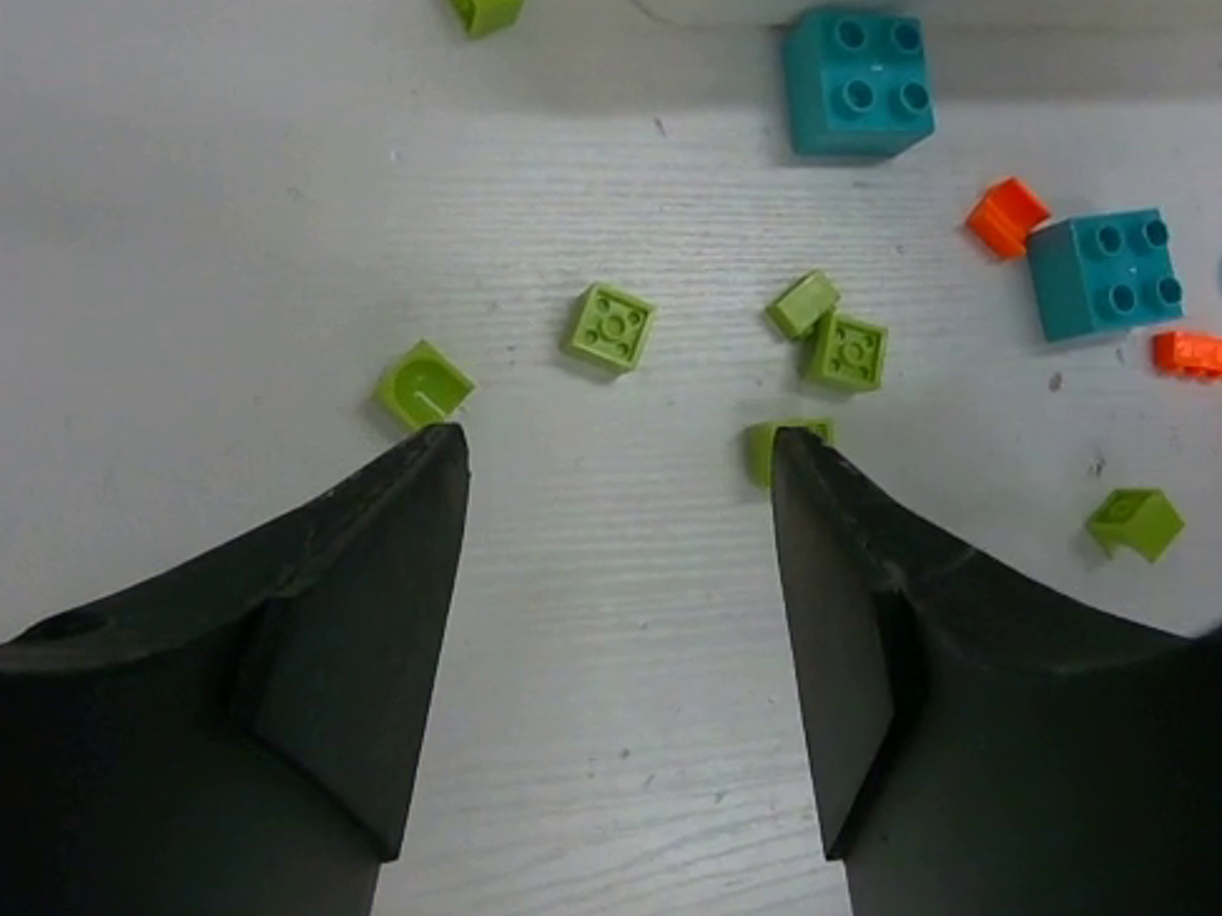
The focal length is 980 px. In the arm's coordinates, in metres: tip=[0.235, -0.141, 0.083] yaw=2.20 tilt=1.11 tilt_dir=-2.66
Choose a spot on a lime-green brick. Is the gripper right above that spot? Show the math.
Lime-green brick: pixel (1135, 520)
Going straight down, the gripper lands at: (544, 479)
Offset right in the image ≈ 0.155 m
Offset up in the image ≈ -0.010 m
Image right, in the arm's axes = (cos(yaw), sin(yaw)) = (cos(2.20), sin(2.20)) = (-0.589, 0.808)
Image up, in the arm's axes = (-sin(yaw), cos(yaw)) = (-0.808, -0.589)
Move = offset right · image right + offset up · image up = 0.155 · (-0.589, 0.808) + (-0.010) · (-0.808, -0.589) = (-0.083, 0.131) m
New position = tip + move = (0.235, -0.141) + (-0.083, 0.131) = (0.152, -0.010) m
Length of the move = √((-0.083)² + 0.131²) = 0.155 m
Lined up (within 0.02 m)? 0.155 ≥ 0.02, so no
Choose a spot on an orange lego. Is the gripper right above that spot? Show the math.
Orange lego: pixel (1007, 214)
Going straight down, the gripper lands at: (544, 479)
Offset right in the image ≈ 0.127 m
Offset up in the image ≈ 0.074 m
Image right, in the arm's axes = (cos(yaw), sin(yaw)) = (cos(2.20), sin(2.20)) = (-0.589, 0.808)
Image up, in the arm's axes = (-sin(yaw), cos(yaw)) = (-0.808, -0.589)
Move = offset right · image right + offset up · image up = 0.127 · (-0.589, 0.808) + 0.074 · (-0.808, -0.589) = (-0.135, 0.059) m
New position = tip + move = (0.235, -0.141) + (-0.135, 0.059) = (0.100, -0.082) m
Length of the move = √((-0.135)² + 0.059²) = 0.147 m
Lined up (within 0.02 m)? 0.147 ≥ 0.02, so no
